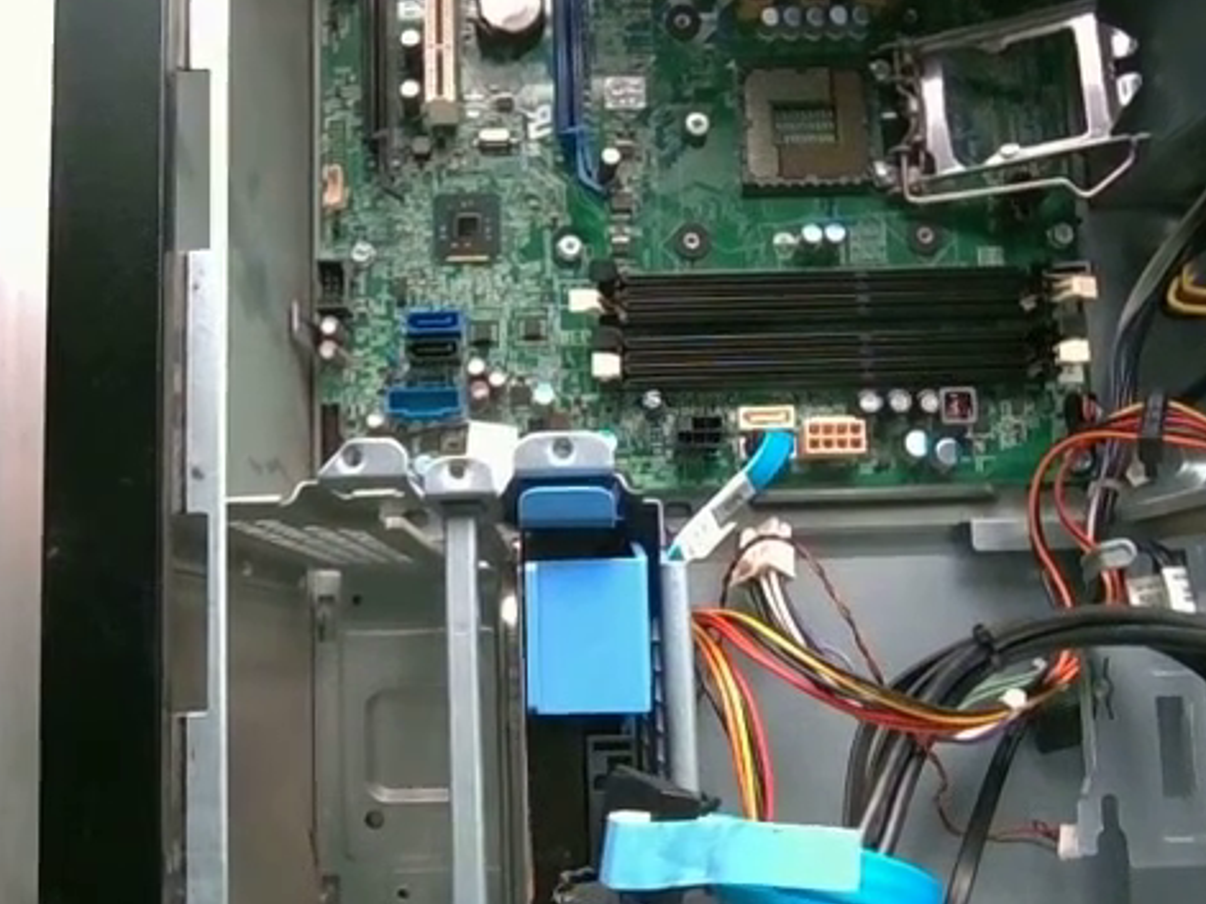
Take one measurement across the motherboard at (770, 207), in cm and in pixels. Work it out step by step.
Real size ≈ 24.4 cm
Edge pixels: (321, 207), (1074, 207)
Size in pixels = 1074 - 321 = 753 px
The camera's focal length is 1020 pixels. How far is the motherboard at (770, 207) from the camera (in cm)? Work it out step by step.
Distance = focal length · real size / size in pixels = 1020 · 24.4 / 753 = 33.1 cm
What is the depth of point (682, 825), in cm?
15.4
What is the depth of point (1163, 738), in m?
0.270
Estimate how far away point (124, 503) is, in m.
0.159
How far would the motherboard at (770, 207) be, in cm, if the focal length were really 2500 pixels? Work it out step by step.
Distance = focal length · real size / size in pixels = 2500 · 24.4 / 753 = 81.0 cm
